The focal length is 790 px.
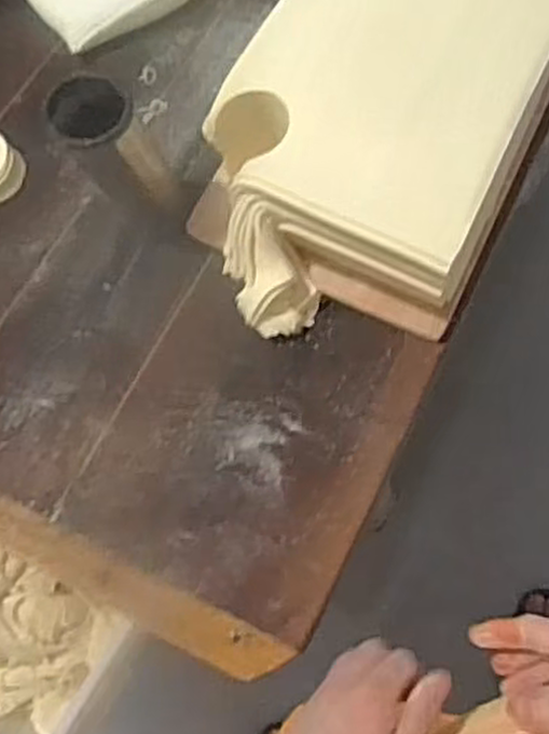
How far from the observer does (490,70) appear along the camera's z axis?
2.364 feet

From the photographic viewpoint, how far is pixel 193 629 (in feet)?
2.550

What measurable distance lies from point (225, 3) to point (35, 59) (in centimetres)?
24.3

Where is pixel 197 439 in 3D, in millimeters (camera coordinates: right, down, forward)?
(-68, 66, 813)

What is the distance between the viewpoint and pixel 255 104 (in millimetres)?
741

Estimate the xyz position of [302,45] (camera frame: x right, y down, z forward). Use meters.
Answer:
(0.029, -0.321, 0.756)

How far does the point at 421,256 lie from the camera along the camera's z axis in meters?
0.683

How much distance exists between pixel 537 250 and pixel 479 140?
1.211m

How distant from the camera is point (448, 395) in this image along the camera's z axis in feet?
6.219

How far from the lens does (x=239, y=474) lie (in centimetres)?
79.9

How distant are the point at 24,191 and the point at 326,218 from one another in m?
0.389

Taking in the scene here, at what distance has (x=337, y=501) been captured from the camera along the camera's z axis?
2.573 ft

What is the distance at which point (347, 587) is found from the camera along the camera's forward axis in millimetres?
1898

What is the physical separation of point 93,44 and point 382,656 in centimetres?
74.7

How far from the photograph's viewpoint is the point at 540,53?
2.349 feet

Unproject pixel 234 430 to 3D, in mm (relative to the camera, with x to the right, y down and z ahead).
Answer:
(-33, 58, 812)

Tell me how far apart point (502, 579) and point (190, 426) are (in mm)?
1076

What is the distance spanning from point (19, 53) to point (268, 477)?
611mm
